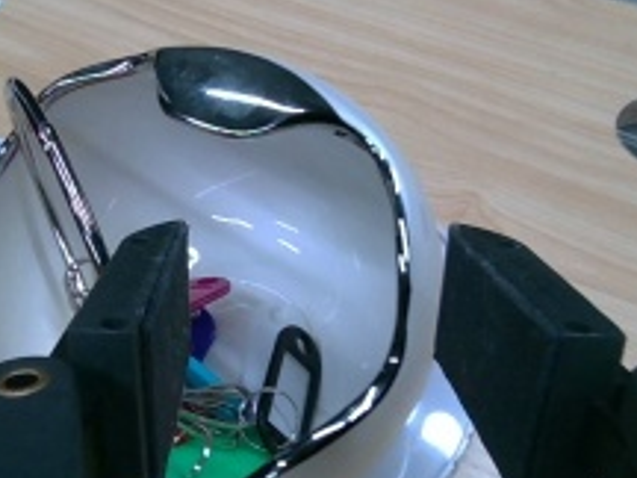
- Guess how far the spot at pixel column 128, row 358 is from the lens. Measure in m. No need to be exact. Answer in JSON.
- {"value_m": 0.07}
- How far away does the spot at pixel column 81, row 352 sit from the point where this was shot in m? No need to be exact. Answer in JSON.
- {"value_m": 0.07}
- Which sits closer to the camera, the spot at pixel column 464, row 323 or the chrome-rimmed bowl @ column 260, row 216, in this frame? Answer in JSON.
- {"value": "spot at pixel column 464, row 323"}
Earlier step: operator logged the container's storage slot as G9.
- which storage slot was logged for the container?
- The container's storage slot was logged as G9.
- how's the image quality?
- Soft and low-res, with bright glare spots
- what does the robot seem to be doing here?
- Probably gripping the container's wall
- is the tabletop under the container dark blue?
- No, it's light wood grain
